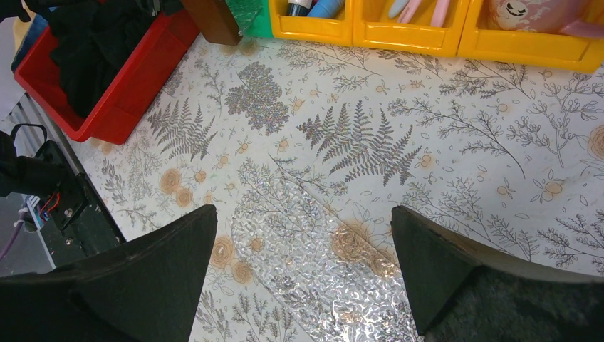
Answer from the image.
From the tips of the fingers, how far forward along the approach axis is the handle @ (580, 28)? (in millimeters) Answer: Approximately 196 mm.
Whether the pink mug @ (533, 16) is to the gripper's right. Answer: Yes
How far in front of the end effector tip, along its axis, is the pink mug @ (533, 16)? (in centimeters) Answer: Approx. 20.5 cm.
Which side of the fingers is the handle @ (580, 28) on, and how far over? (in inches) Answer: 9.8 in right or so.
